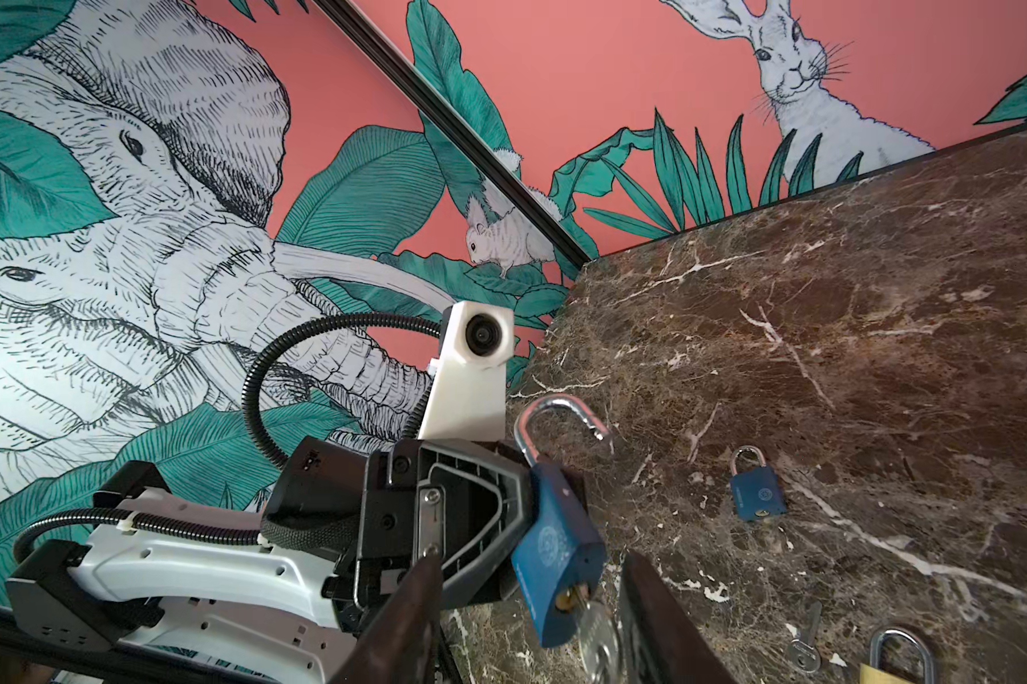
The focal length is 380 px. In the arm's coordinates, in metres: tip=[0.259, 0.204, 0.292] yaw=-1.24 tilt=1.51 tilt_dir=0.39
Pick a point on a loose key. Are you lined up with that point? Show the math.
Loose key: at (804, 649)
Spot straight below the gripper: (570, 603)
Offset right in the picture ~ -0.008 m (measured parallel to the ground, though from here the point appears right of the landing spot)
Offset up in the picture ~ 0.069 m (measured parallel to the ground, though from here the point appears below the landing spot)
Picture right, in the arm's axes = (cos(yaw), sin(yaw)) = (cos(-1.24), sin(-1.24)) = (0.325, -0.946)
Picture up, in the arm's axes = (-sin(yaw), cos(yaw)) = (0.946, 0.325)
Move = offset right * picture right + offset up * picture up = -0.008 * (0.325, -0.946) + 0.069 * (0.946, 0.325) = (0.063, 0.030) m
New position = tip + move = (0.259, 0.204) + (0.063, 0.030) = (0.322, 0.234) m
Length of the move = sqrt(0.063**2 + 0.030**2) = 0.070 m
Lined up (within 0.02 m)? 0.070 >= 0.02, so no
